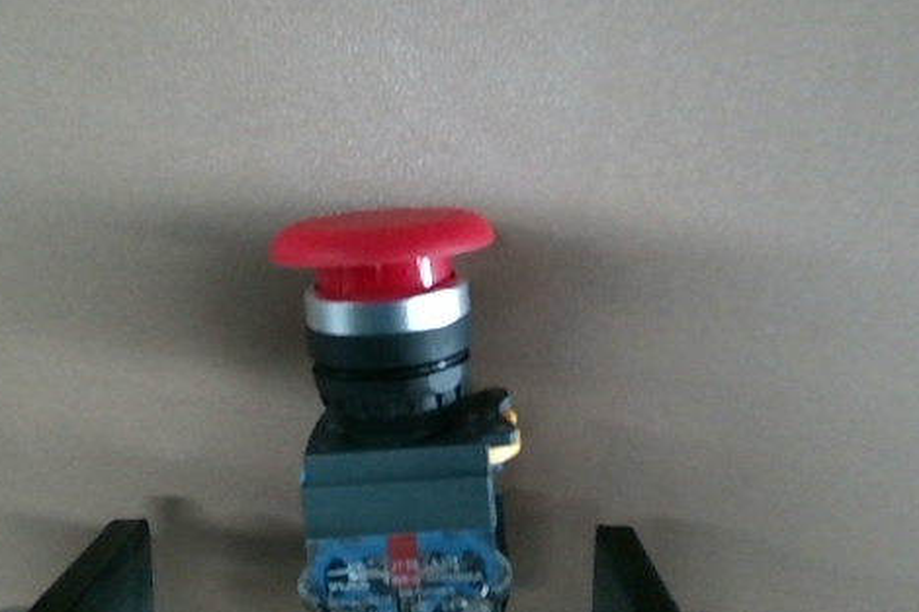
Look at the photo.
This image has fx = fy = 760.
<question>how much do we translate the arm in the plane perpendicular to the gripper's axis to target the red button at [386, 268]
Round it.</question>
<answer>0.00 m right, 0.06 m up</answer>
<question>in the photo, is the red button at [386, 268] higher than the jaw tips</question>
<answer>yes</answer>
